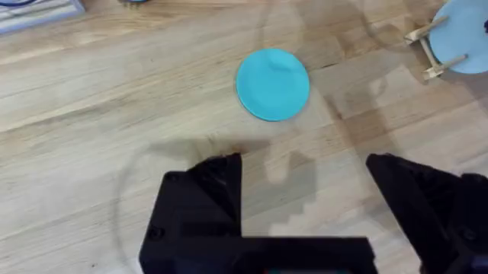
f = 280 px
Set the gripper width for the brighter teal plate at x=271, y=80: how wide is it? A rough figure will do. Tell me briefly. Somewhere near 0.12 m.
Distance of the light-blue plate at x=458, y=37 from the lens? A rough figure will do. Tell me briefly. Roughly 0.42 m.
